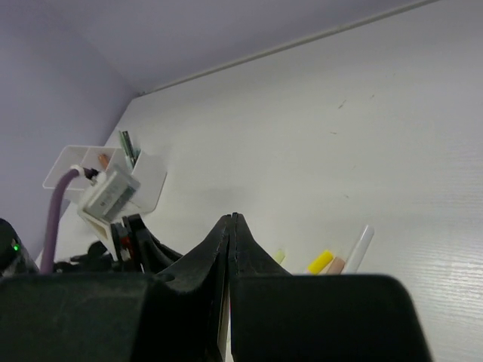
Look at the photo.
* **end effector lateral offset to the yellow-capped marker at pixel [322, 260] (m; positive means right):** 0.091
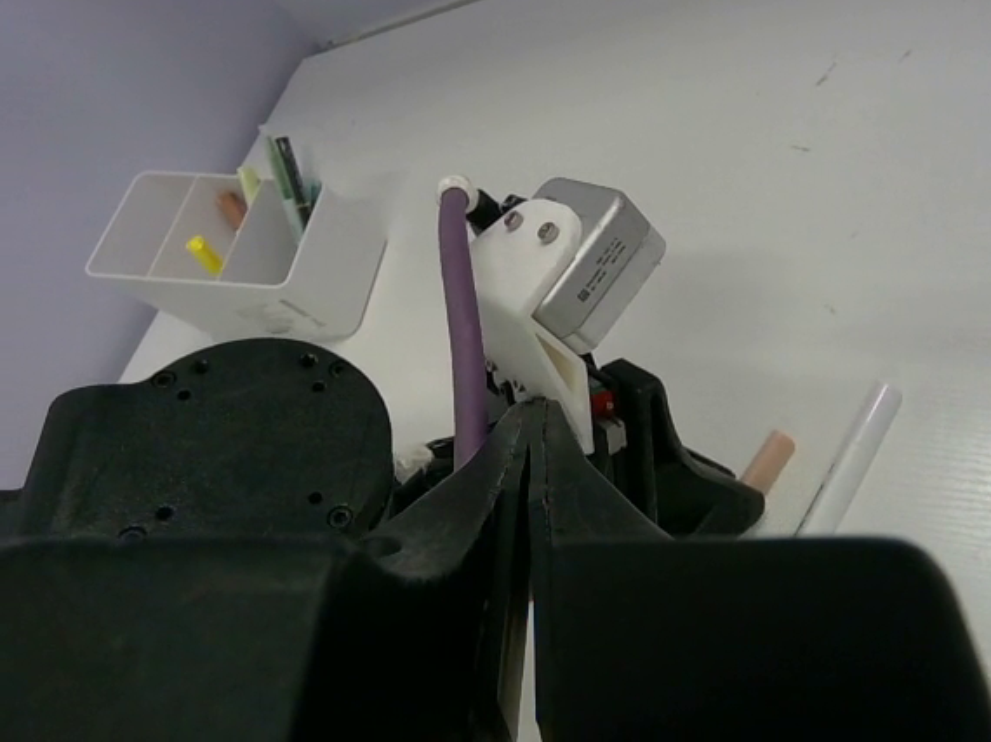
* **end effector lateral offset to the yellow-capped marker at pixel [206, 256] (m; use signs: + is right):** -0.251
